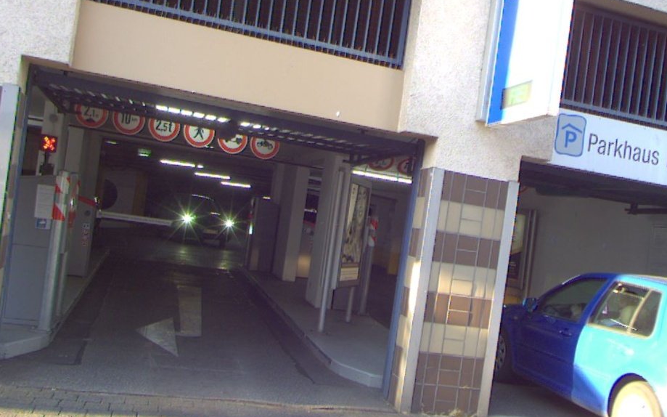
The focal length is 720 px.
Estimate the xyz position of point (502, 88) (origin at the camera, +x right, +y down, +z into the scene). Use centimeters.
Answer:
(138, -93, 579)

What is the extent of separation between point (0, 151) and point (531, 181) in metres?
5.27

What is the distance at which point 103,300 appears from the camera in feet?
31.3

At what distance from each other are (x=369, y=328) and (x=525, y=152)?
160 inches

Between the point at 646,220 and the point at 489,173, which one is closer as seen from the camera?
the point at 489,173

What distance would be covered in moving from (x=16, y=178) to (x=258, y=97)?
7.29ft

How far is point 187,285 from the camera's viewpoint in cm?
1219

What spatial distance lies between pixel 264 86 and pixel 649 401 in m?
3.81

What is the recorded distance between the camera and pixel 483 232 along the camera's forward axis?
6.07 m

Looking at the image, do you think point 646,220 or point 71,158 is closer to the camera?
point 646,220

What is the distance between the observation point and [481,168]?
6088 mm

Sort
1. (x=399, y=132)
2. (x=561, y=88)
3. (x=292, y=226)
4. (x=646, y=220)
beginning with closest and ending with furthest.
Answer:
(x=561, y=88) → (x=399, y=132) → (x=646, y=220) → (x=292, y=226)

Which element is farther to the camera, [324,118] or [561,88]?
[324,118]

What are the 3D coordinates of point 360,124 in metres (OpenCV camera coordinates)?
(0.23, -0.67, 6.00)

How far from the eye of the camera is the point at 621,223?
33.3ft

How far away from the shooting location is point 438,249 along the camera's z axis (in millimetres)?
5989

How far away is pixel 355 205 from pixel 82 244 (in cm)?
411

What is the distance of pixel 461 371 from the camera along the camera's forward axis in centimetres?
603

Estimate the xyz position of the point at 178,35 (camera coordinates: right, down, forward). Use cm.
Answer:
(-119, -127, 567)

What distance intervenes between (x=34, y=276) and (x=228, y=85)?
2.68m

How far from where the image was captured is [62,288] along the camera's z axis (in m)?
7.35

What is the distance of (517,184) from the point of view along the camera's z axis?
6143mm

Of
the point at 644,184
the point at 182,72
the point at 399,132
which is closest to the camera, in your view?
the point at 182,72
